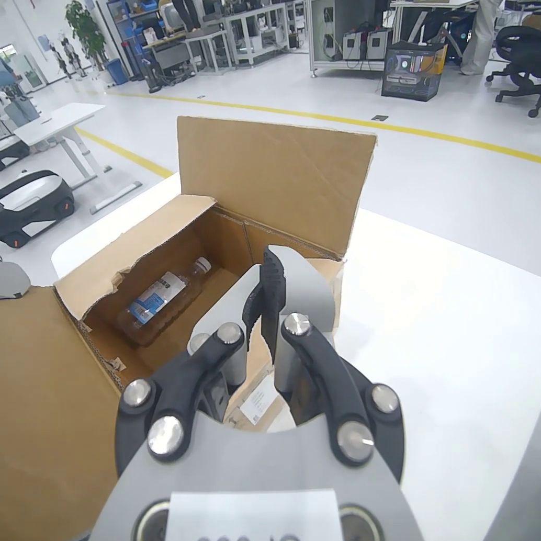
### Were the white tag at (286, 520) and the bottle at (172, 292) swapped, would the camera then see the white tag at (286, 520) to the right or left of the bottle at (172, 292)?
left

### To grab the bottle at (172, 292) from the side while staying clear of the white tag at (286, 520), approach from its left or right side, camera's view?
left

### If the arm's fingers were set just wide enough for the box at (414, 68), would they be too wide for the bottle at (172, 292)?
yes

